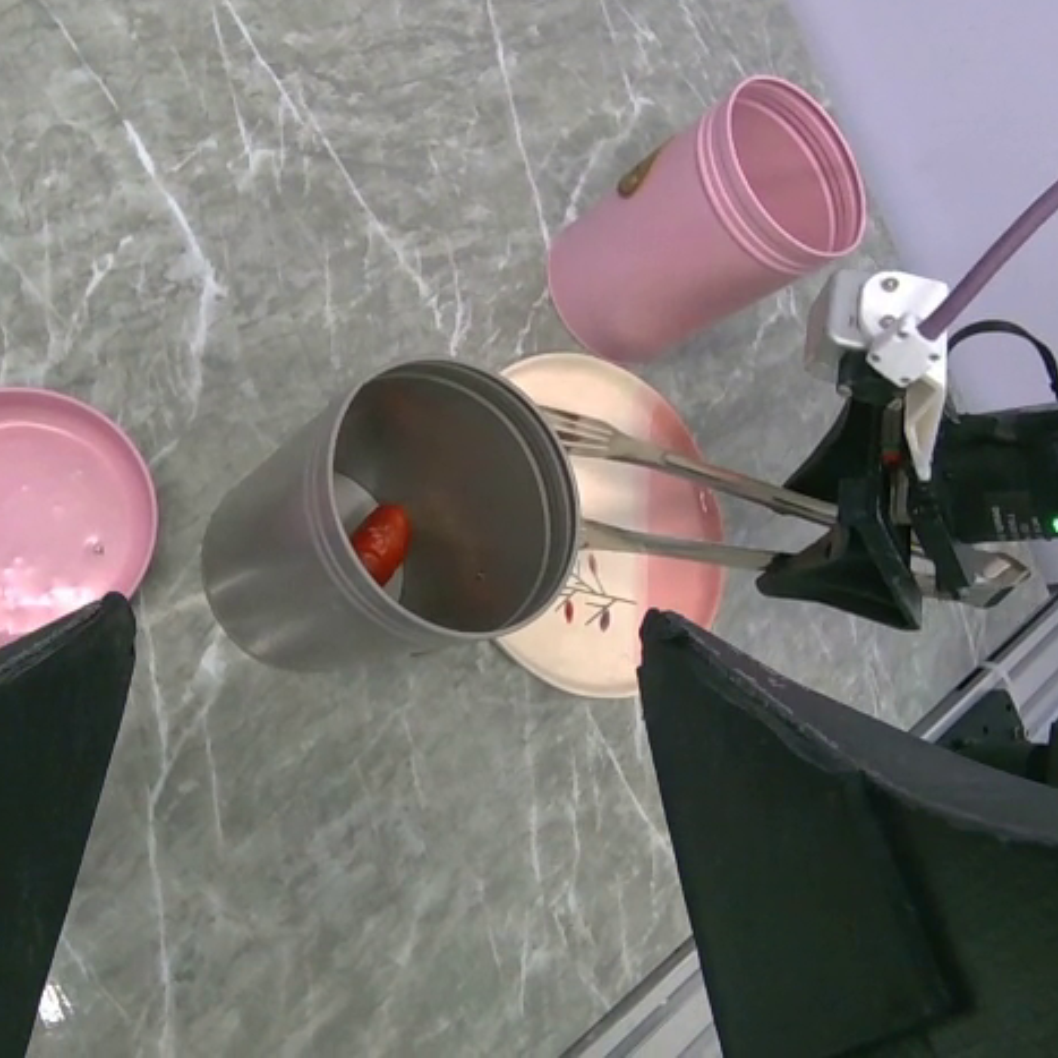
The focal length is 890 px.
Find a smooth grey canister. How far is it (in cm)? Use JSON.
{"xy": [445, 440], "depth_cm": 38.0}
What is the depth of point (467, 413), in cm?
35.9
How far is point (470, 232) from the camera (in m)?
0.550
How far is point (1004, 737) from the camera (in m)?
0.689
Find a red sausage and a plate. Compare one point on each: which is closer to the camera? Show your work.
Red sausage: at (384, 538), depth ~ 43.4 cm
Plate: at (10, 508), depth ~ 38.1 cm
Depths: 38.1 < 43.4
Answer: plate
